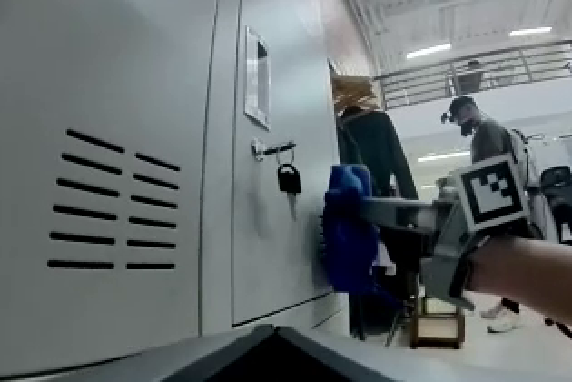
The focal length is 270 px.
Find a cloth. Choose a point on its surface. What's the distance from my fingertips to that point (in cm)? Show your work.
Where the fingertips would meet: pixel (292, 323), depth ≈ 11.0 cm
Cloth: pixel (345, 228), depth ≈ 32.1 cm
Ahead = object depth - fingertip depth = 32.1 - 11.0 = 21.1 cm
Right of the fingertips ≈ 7.9 cm
Down from the fingertips ≈ -1.7 cm
Distance = sqrt(ahead^2 + right^2 + down^2) = sqrt(21.1^2 + 7.9^2 + (-1.7)^2) = 22.6 cm
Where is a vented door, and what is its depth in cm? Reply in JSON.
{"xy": [111, 217], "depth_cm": 11.7}
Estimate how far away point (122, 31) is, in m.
0.13
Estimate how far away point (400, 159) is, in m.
1.49
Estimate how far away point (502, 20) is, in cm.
348.9
